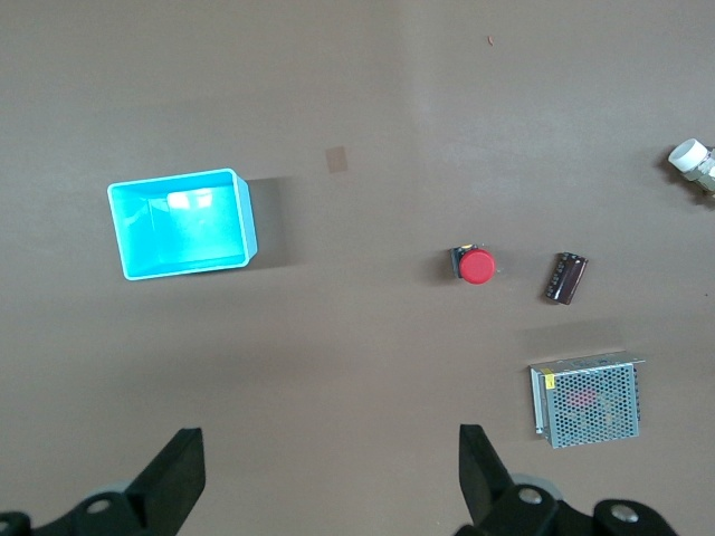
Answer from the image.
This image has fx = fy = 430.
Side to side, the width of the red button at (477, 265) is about 1.5 inches.
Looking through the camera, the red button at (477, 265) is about 18.6 inches away.
